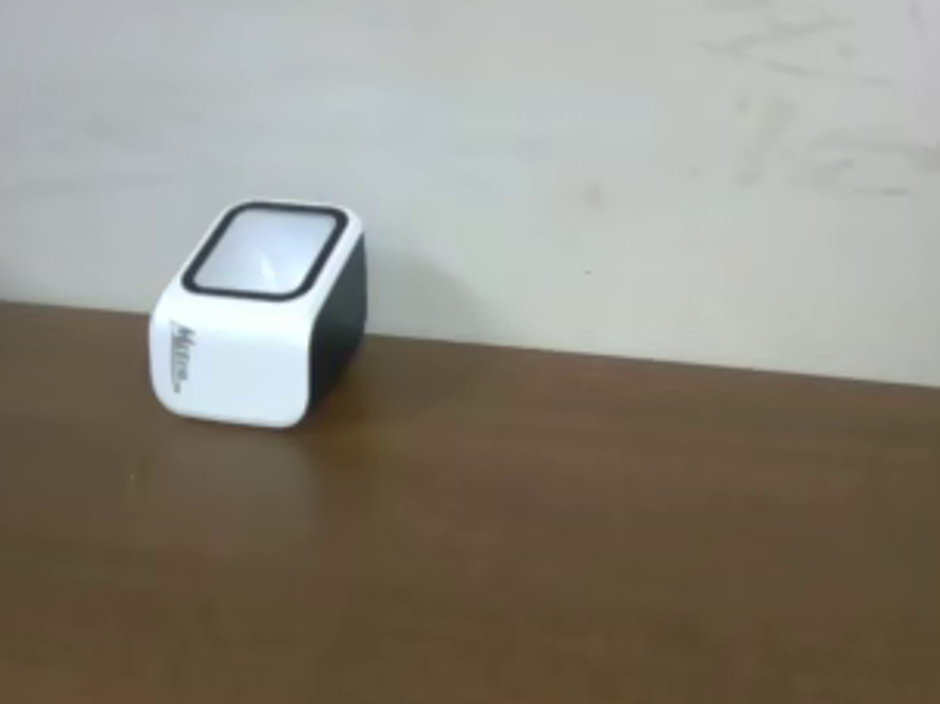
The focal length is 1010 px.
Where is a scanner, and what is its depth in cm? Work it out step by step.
Location: (259, 313)
Opposite edges: (157, 303), (364, 322)
Span in pixels = √((364 − 157)² + (322 − 303)²) = 208 px
Real span ≈ 11.6 cm
Depth = focal length × real span ÷ span in pixels = 1010 × 11.6 ÷ 208 = 56.3 cm
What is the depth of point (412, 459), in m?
0.521
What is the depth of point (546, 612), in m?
0.413
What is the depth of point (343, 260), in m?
0.557
